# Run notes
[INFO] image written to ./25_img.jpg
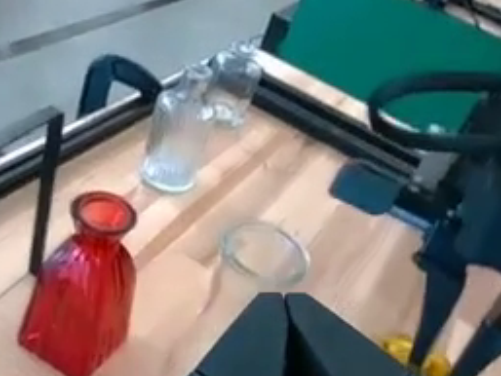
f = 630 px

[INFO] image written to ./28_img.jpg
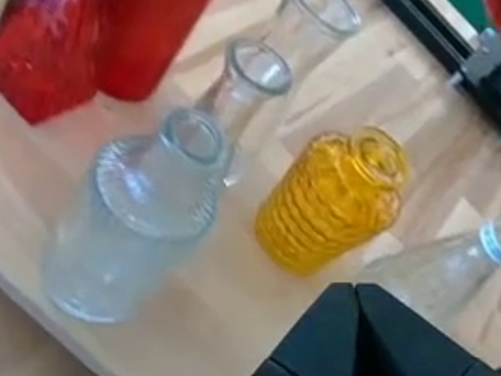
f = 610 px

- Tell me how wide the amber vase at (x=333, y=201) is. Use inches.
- 2.7 in
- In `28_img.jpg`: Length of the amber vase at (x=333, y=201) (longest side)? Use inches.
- 4.4 in
